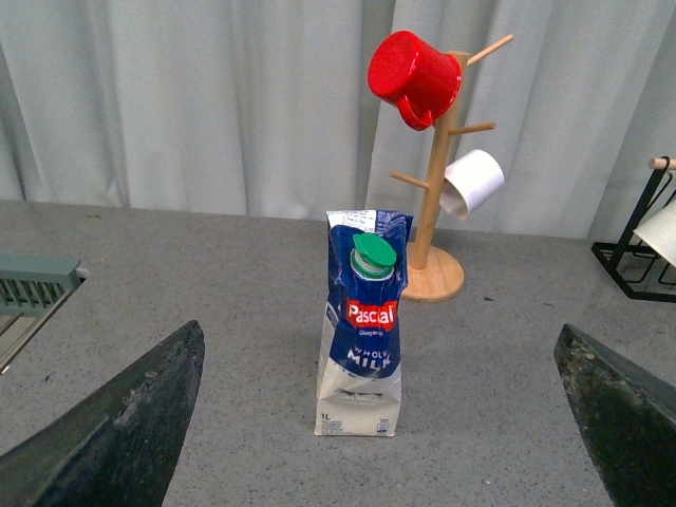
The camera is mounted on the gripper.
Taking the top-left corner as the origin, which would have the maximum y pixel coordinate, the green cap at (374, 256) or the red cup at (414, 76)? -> The green cap.
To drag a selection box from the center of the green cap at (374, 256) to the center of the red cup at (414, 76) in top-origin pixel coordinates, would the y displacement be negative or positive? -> Negative.
